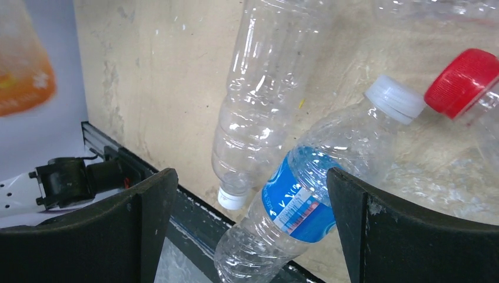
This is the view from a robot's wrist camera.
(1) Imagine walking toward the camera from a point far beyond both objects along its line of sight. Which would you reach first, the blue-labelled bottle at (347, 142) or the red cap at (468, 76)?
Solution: the blue-labelled bottle
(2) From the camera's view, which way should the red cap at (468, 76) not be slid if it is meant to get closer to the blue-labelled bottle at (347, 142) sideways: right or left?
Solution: right
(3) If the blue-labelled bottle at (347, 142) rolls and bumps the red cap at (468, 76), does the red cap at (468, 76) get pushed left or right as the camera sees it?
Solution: right
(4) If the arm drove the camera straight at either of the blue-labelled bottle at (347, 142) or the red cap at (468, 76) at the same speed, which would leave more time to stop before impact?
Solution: the blue-labelled bottle
